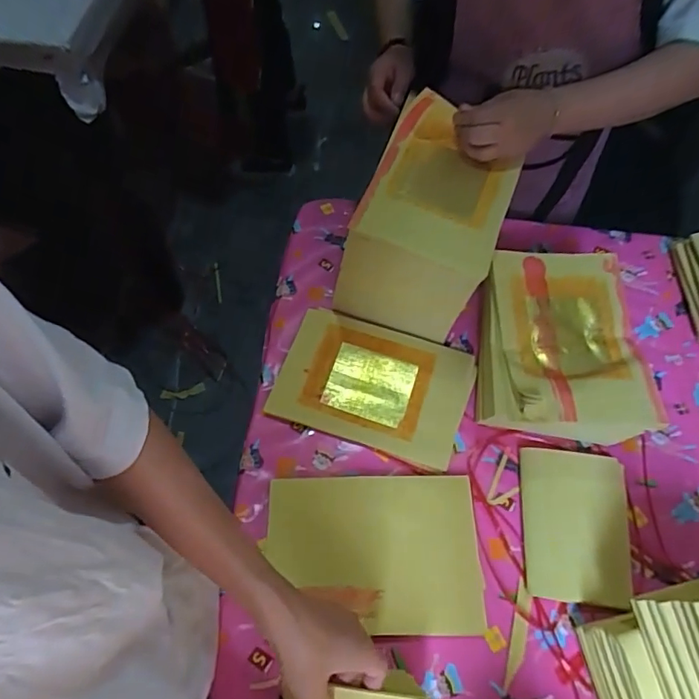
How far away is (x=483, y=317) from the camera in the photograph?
2.194 feet

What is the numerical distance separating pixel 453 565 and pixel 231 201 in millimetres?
1439

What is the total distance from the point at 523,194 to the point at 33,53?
83.9 centimetres

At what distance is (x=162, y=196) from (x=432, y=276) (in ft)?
4.69

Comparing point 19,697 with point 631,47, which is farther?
point 631,47

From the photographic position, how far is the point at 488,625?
21.84 inches

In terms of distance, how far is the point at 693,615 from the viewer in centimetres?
43.6

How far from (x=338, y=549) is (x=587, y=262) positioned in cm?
45.4

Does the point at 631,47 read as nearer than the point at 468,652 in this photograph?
No

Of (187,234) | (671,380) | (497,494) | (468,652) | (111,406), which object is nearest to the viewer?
(111,406)

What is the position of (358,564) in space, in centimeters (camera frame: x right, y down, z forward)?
(0.9, 22.8, 56.3)

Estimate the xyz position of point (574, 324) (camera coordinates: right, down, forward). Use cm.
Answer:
(26.3, -2.9, 61.8)

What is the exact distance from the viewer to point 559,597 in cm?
55.9

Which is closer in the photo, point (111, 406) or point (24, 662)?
point (24, 662)

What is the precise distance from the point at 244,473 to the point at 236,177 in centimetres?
141.3

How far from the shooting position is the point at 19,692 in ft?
0.72

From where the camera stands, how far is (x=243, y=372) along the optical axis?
1.50 metres

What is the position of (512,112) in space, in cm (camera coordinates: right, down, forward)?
(19.1, -27.7, 61.9)

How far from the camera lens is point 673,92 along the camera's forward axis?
0.64 meters

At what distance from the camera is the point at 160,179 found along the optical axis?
68.04 inches

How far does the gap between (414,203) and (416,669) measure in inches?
19.71

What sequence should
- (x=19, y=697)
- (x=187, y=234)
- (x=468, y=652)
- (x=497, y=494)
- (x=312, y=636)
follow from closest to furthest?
1. (x=19, y=697)
2. (x=312, y=636)
3. (x=468, y=652)
4. (x=497, y=494)
5. (x=187, y=234)

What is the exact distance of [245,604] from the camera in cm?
37.3
